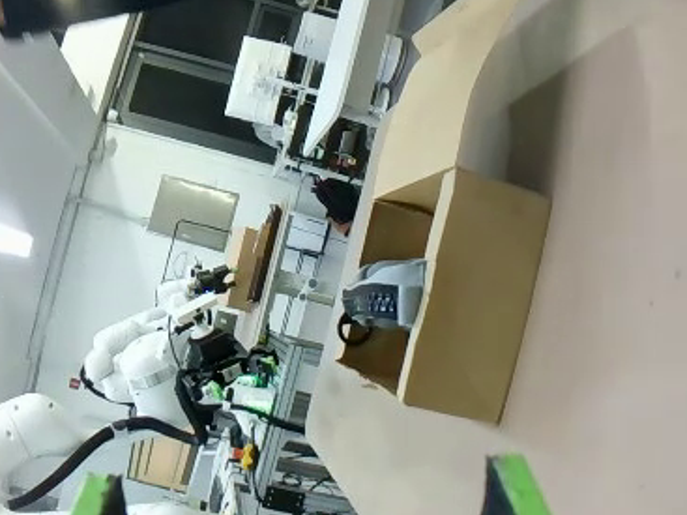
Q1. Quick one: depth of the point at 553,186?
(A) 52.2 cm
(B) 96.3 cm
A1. A

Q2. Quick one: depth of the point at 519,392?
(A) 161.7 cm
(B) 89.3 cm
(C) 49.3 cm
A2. C

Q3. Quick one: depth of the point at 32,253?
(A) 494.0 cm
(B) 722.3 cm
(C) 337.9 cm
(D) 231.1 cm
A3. A

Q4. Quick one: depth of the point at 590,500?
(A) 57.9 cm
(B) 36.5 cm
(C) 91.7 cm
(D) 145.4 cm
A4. B

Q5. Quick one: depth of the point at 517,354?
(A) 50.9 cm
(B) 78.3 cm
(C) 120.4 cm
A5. A

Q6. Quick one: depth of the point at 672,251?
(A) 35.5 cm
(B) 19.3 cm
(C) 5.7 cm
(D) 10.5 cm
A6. A

